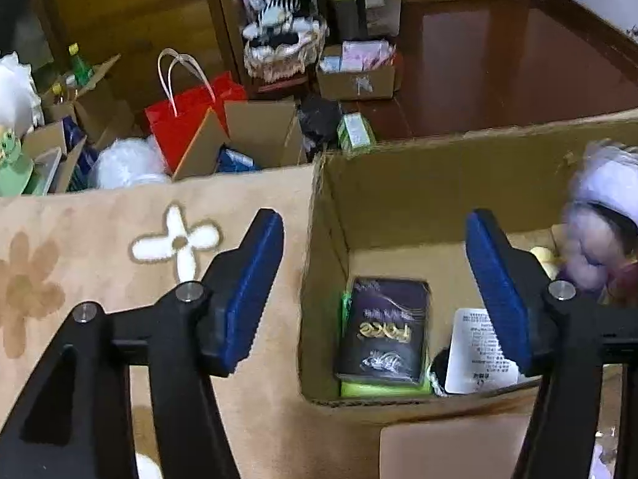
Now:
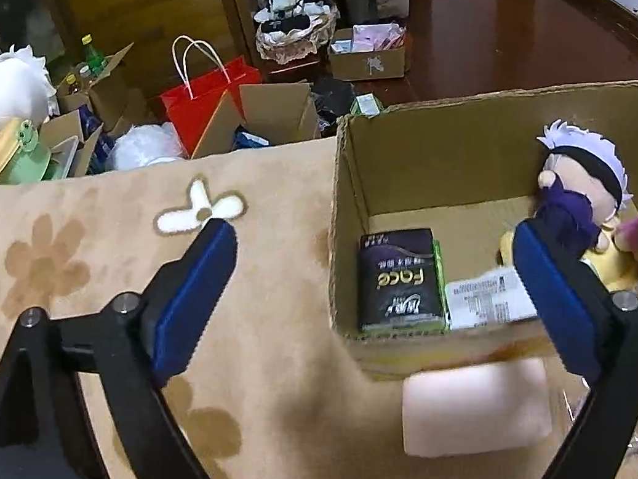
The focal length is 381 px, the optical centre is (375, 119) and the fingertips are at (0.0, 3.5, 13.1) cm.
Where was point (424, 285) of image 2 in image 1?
[407, 343]
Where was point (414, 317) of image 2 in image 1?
[391, 375]
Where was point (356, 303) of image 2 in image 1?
[333, 350]
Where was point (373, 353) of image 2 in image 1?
[348, 414]
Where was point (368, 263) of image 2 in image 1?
[352, 307]
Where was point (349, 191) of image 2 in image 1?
[325, 232]
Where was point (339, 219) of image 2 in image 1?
[312, 263]
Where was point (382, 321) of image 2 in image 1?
[358, 373]
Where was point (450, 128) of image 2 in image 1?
[436, 169]
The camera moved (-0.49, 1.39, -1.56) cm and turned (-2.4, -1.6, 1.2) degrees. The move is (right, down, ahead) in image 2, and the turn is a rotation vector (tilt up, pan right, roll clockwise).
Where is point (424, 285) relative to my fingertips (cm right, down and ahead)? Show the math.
In image 1: (407, 343)
Lens distortion: too large to triangulate
Estimated depth ≈ 19.8 cm
Right of the camera ≈ 2.8 cm
Down from the camera ≈ 9.3 cm
Offset = (right, down, depth) - fingertips = (2.8, 9.3, 19.8) - (0.0, 3.5, 13.1) = (2.8, 5.8, 6.7) cm
Is that point where the fingertips would close? no
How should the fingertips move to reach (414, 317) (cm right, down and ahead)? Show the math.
In image 1: (391, 375)
Lens distortion: too large to triangulate
Estimated depth ≈ 18.2 cm
Right of the camera ≈ 2.1 cm
Down from the camera ≈ 10.5 cm
Offset = (right, down, depth) - fingertips = (2.1, 10.5, 18.2) - (0.0, 3.5, 13.1) = (2.1, 7.0, 5.1) cm
Is that point where the fingertips would close? no
